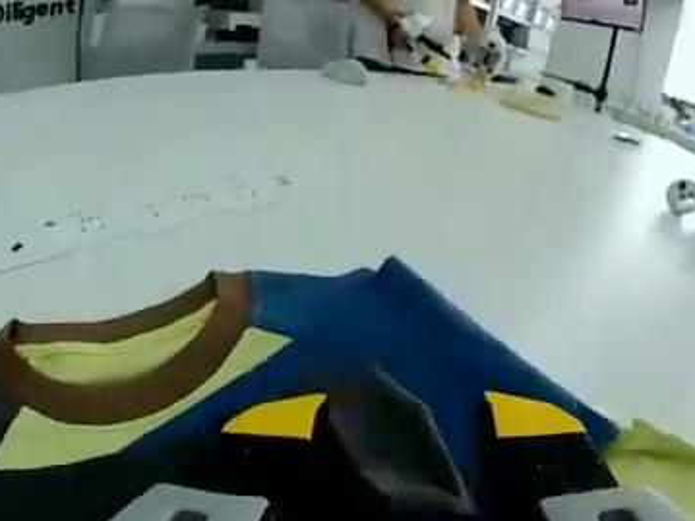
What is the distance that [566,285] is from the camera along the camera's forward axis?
262mm

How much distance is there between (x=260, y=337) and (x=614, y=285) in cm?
25.9

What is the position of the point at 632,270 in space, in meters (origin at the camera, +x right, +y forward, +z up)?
(0.244, 0.294, -0.015)

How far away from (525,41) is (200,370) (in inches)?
186.72

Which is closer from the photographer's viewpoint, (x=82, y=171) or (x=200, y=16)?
(x=82, y=171)

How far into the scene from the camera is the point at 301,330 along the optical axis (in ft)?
0.63

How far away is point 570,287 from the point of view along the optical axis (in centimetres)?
26.1

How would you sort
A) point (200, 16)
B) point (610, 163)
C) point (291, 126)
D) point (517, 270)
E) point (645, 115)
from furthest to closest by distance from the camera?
point (645, 115)
point (200, 16)
point (610, 163)
point (291, 126)
point (517, 270)

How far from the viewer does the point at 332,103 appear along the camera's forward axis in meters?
0.63

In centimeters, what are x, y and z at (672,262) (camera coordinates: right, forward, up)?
(32.1, 31.6, -1.1)

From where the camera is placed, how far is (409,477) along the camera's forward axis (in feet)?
0.33

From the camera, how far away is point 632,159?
708 millimetres

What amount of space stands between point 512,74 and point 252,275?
4138 millimetres

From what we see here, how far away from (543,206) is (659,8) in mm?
5913

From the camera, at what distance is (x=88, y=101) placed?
50.0 centimetres

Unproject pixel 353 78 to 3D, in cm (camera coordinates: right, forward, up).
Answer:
(0.6, 82.4, 38.9)

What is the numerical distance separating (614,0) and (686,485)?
197.2 centimetres

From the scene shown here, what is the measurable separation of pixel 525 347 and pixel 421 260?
92 mm

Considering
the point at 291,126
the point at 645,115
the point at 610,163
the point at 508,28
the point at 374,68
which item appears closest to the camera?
the point at 291,126

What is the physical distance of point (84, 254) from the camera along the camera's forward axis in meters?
0.22

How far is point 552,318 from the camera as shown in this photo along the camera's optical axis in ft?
0.75

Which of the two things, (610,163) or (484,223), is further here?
(610,163)

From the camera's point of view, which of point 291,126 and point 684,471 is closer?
point 684,471
